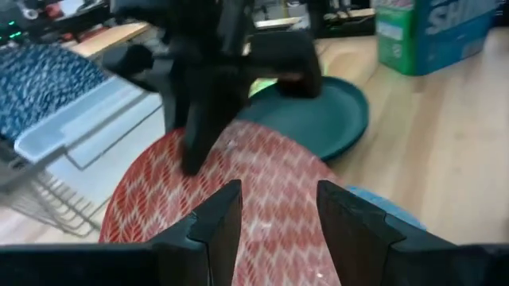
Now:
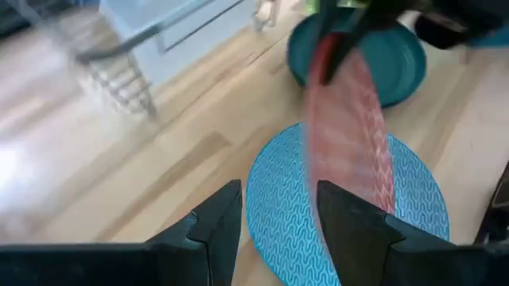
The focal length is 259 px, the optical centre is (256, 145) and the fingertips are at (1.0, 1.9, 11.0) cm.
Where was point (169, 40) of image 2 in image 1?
[84, 157]
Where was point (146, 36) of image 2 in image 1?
[53, 157]
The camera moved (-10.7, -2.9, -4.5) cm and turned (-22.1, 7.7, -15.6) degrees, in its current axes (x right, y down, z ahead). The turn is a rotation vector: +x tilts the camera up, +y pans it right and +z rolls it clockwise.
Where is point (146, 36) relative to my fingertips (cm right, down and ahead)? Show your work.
Match in image 1: (53, 157)
Lens distortion: small
Corrected for the turn = (53, 157) rotated by (22.1, -7.7, 15.6) degrees = (-18, -29)
Parallax in x = -18 − 146 = -164 px
Pixels from centre = -18 − 256 = -274 px
Depth = (focal length × move right − pixels from centre × move ahead) / parallax = (259 × (-10.7) − (-274) × (-4.5)) / (-164) = (-2771.3 − 1233) / (-164) = -4004.3 / (-164) = 24.4 cm
Right of the camera ≈ -10.5 cm
Down from the camera ≈ -10.4 cm
Offset = (right, down, depth) − fingertips = (-10.5, -10.4, 24.4) − (1.0, 1.9, 11.0) = (-11.5, -12.3, 13.4) cm
Would closing now pinch that exact spot? no
